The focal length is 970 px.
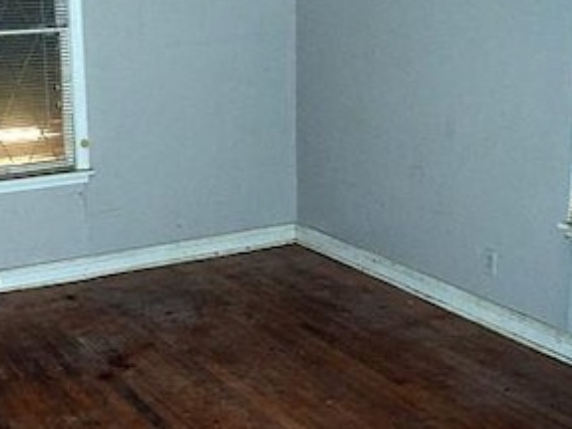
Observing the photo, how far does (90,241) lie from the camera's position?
5.15 meters

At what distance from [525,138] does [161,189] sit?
80.0 inches

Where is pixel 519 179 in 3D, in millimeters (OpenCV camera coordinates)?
(997, -152, 4268)

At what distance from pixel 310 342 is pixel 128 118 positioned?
1.62 m

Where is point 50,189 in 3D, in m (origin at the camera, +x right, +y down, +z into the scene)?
(-1.23, -0.13, 4.97)

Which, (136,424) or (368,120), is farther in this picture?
(368,120)

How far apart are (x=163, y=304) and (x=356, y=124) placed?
1411 millimetres

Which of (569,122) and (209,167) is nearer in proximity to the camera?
(569,122)

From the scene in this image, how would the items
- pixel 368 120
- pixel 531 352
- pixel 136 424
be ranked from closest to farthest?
1. pixel 136 424
2. pixel 531 352
3. pixel 368 120

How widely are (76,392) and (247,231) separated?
2.01 meters

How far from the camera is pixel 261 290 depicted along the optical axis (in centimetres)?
501

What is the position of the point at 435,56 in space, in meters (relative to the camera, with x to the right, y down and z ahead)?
(0.70, -0.74, 4.60)

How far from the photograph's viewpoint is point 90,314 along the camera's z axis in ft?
15.3

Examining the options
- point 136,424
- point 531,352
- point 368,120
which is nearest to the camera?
point 136,424

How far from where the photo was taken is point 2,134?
483 centimetres

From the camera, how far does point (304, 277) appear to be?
522cm

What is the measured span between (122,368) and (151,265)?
1.34 metres

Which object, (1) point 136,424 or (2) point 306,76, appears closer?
(1) point 136,424

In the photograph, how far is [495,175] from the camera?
4386 mm

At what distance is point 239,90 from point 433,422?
8.05 ft

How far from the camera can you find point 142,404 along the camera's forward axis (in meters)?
3.76

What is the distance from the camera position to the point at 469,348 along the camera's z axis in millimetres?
4307

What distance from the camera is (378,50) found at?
16.2 feet
